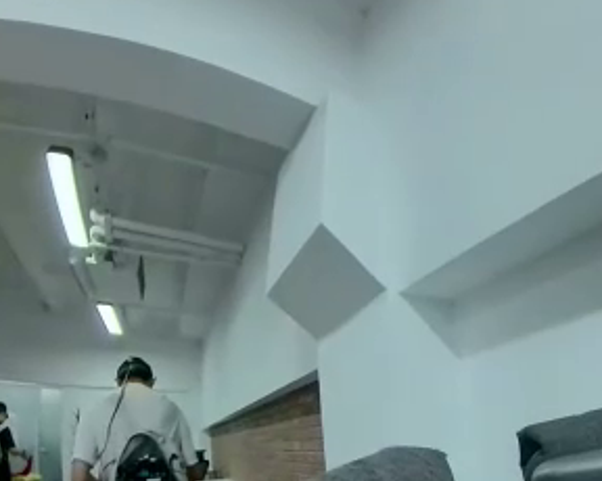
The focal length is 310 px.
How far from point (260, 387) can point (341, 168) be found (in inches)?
57.67

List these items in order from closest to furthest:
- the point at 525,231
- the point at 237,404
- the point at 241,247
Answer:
1. the point at 525,231
2. the point at 237,404
3. the point at 241,247

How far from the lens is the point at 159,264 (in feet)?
13.575

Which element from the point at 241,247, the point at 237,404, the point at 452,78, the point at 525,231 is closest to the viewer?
the point at 525,231

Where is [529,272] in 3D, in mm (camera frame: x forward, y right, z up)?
(531, 450, -42)

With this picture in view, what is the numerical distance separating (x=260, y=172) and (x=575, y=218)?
262.0cm

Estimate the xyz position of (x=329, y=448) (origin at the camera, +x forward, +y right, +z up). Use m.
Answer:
(0.799, 0.039, -0.581)

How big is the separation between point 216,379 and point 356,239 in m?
3.670

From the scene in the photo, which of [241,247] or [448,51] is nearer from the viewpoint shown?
[448,51]

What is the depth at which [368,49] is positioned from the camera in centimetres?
145.9

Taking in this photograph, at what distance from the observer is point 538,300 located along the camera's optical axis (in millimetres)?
492

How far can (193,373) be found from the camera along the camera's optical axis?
576.5cm

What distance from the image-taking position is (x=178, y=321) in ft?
17.990

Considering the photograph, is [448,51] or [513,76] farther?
[448,51]

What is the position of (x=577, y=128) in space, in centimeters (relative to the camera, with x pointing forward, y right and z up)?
(38.1, 39.7, 21.2)

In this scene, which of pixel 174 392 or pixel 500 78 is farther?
pixel 174 392

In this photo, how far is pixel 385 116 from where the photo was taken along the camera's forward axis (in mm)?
1049

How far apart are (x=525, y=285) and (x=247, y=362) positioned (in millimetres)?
2057

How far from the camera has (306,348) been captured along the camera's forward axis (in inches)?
49.59

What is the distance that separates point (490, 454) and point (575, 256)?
1.540 ft

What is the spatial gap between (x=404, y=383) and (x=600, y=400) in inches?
15.15

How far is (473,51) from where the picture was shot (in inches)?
28.60

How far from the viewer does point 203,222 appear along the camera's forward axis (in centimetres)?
343.0
